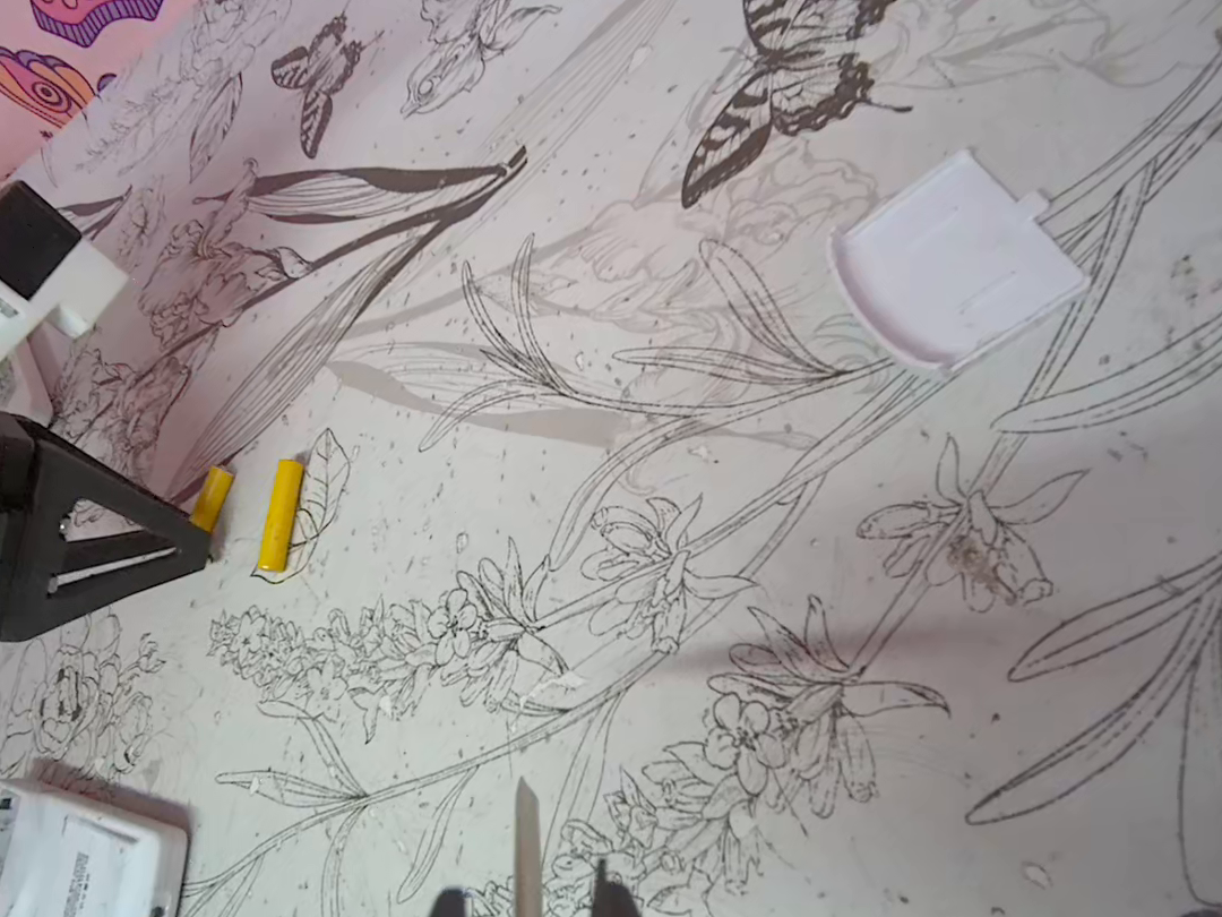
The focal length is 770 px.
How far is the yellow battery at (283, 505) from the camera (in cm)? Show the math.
Real size ≈ 4.4 cm
Edges: (270, 573), (292, 461)
Size in pixels = √((292 − 270)² + (573 − 461)²) = 114 px
Distance = focal length × real size / size in pixels = 770 × 4.4 / 114 = 29.7 cm
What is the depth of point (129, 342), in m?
0.448
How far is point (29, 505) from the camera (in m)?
0.268
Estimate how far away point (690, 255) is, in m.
0.240
